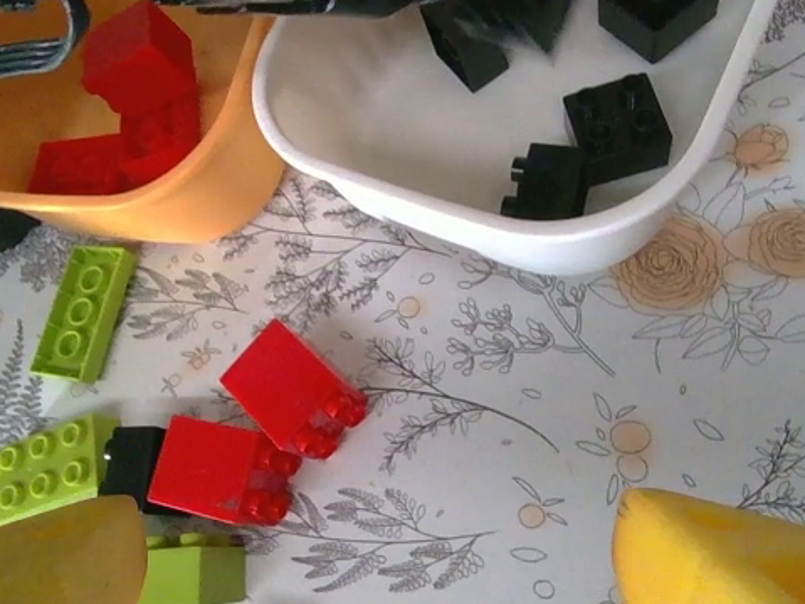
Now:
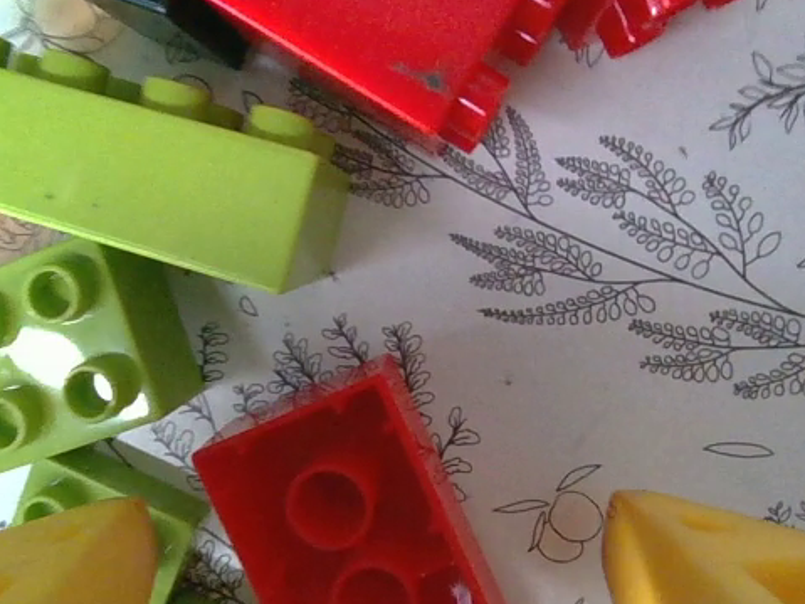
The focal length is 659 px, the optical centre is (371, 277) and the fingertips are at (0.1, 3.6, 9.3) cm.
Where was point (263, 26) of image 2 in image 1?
[174, 505]
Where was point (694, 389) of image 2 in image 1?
[417, 593]
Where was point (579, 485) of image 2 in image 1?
out of view
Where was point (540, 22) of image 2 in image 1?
[272, 466]
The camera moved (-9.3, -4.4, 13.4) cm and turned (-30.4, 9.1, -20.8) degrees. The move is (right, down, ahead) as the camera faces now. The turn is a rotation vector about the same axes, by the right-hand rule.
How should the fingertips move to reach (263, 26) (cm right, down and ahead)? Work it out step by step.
Match in image 1: (174, 505)
Lens distortion: small
Corrected for the turn = (174, 505) rotated by (30.4, -9.1, 20.8) degrees = (48, 45)
Disparity in x = 48 - 263 = -215 px
Pixels from centre = 48 - 371 = -323 px
Depth = (focal length · move right - pixels from centre · move ahead) / disparity = (659 · (-9.3) - (-323) · 13.4) / (-215) = (-6128.7 - (-4328.2)) / (-215) = -1800.5 / (-215) = 8.4 cm
Right of the camera = (x - centre x) · depth / focal length = (263 - 371) · 8.4 / 659 = -1.4 cm
Down from the camera = (y - centre y) · depth / focal length = (26 - 277) · 8.4 / 659 = -3.2 cm
Offset = (right, down, depth) - fingertips = (-1.4, -3.2, 8.4) - (0.1, 3.6, 9.3) = (-1.5, -6.8, -0.9) cm
Between the fingers? no
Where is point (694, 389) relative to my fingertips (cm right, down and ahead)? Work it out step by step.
Match in image 1: (417, 593)
Lens distortion: small
Corrected for the turn = (417, 593) rotated by (30.4, -9.1, 20.8) degrees = (268, 207)
Disparity in x = 268 - 694 = -426 px
Pixels from centre = 268 - 371 = -103 px
Depth = (focal length · move right - pixels from centre · move ahead) / disparity = (659 · (-9.3) - (-103) · 13.4) / (-426) = (-6128.7 - (-1380.2)) / (-426) = -4748.5 / (-426) = 11.1 cm
Right of the camera = (x - centre x) · depth / focal length = (694 - 371) · 11.1 / 659 = 5.4 cm
Down from the camera = (y - centre y) · depth / focal length = (389 - 277) · 11.1 / 659 = 1.9 cm
Offset = (right, down, depth) - fingertips = (5.4, 1.9, 11.1) - (0.1, 3.6, 9.3) = (5.3, -1.7, 1.8) cm
Between the fingers? no
